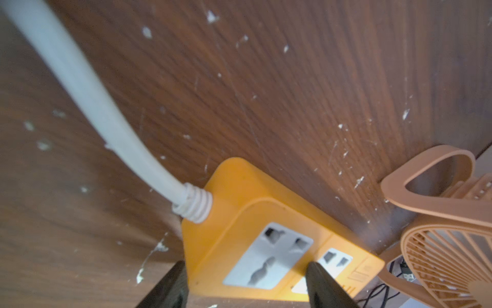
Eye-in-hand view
* **Cam-frame gripper up/down to face the white ribbed plug:** up
* **Cam-frame gripper up/down to face the orange-yellow power strip:** up
* **lateral correction for the white ribbed plug:** left
* **the orange-yellow power strip offset left or right of the gripper:** 0.7 centimeters right
